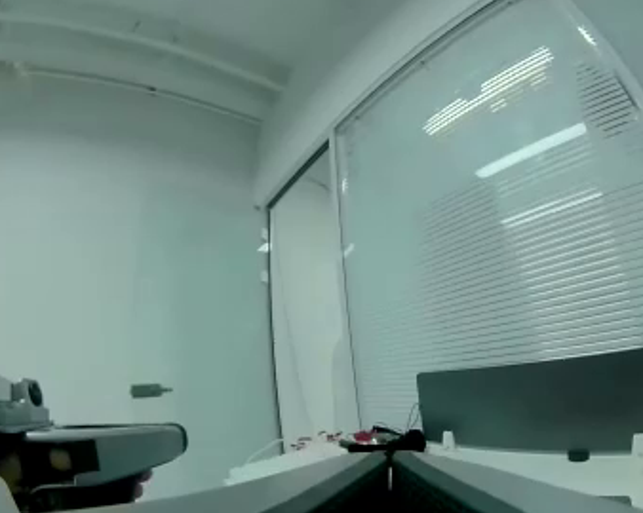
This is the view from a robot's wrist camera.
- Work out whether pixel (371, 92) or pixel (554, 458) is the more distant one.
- Pixel (371, 92)
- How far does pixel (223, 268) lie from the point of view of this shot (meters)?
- Roughly 2.034m
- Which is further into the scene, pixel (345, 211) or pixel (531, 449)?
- Pixel (345, 211)
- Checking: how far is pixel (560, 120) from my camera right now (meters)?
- Roughly 0.622m
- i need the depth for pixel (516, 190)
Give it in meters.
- Roughly 0.707m
